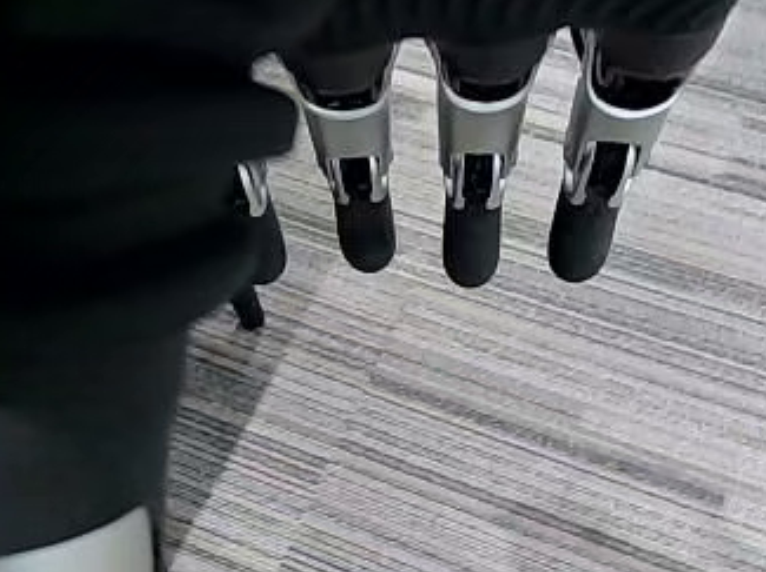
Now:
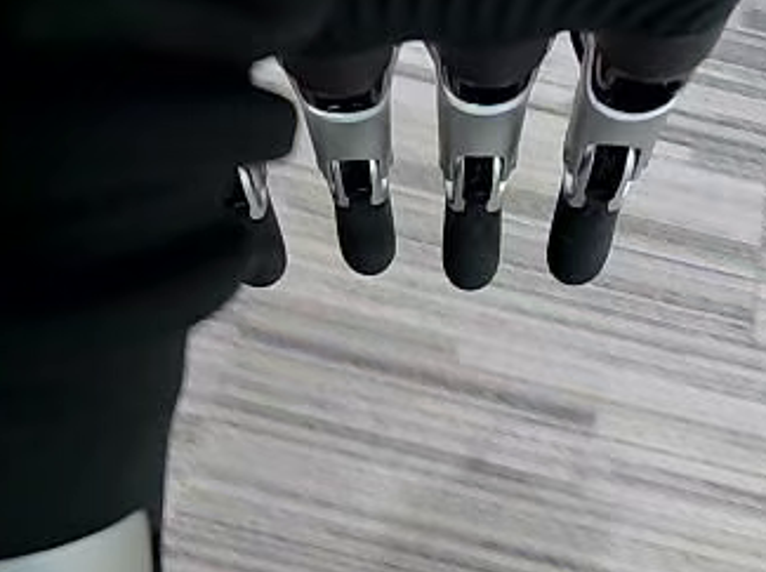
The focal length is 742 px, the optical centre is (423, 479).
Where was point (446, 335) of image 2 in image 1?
[572, 400]
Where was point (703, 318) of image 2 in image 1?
out of view
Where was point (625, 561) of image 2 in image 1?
out of view
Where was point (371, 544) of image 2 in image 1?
out of view
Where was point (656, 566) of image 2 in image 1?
out of view
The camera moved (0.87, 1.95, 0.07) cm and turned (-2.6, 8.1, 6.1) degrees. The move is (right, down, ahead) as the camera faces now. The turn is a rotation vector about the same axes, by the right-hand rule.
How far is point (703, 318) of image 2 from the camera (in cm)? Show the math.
In image 1: out of view, so can't triangulate
Estimated depth ≈ 68.5 cm
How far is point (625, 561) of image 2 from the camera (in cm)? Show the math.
In image 1: out of view, so can't triangulate
Estimated depth ≈ 60.6 cm
